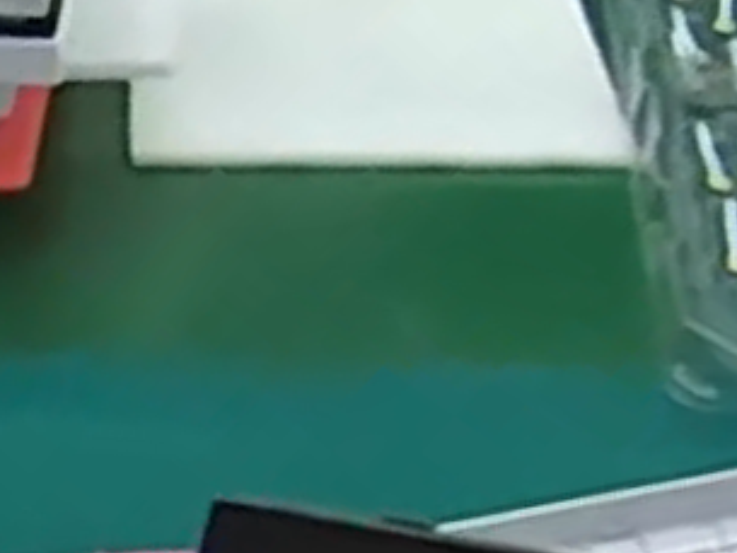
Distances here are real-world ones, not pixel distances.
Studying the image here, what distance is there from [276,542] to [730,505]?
0.414 meters

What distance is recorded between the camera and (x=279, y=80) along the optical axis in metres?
1.039

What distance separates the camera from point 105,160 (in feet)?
2.856

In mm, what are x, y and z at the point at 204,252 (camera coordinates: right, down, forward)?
(-78, -11, 883)

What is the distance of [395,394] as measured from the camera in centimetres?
73.1

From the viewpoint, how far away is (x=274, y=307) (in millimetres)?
893

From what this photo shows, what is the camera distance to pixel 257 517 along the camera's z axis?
24.4cm

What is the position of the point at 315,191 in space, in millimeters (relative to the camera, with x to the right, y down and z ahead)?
(-25, -40, 878)

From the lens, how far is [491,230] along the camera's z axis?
876 mm

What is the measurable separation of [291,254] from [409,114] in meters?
0.203

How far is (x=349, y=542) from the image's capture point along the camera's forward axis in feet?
0.814

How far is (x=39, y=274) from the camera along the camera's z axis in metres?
0.876

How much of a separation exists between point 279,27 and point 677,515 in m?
0.488

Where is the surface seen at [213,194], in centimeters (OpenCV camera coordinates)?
(-7.3, -3.9, 88.2)

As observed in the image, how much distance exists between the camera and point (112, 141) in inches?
34.22
